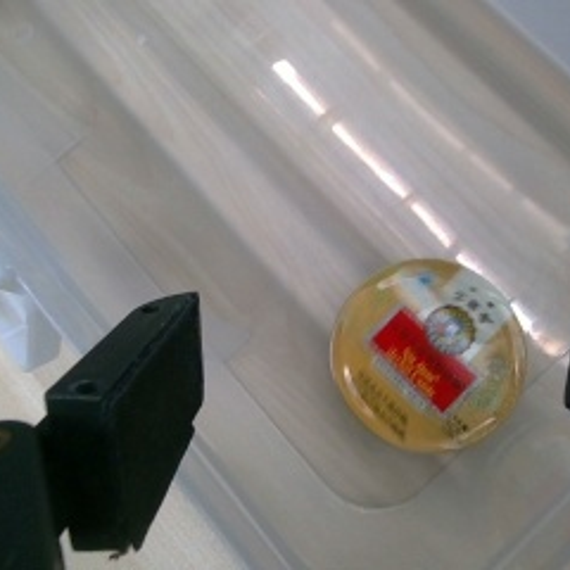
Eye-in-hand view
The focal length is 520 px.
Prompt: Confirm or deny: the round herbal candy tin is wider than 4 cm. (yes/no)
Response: yes

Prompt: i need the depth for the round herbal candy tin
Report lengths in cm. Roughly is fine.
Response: approx. 17 cm

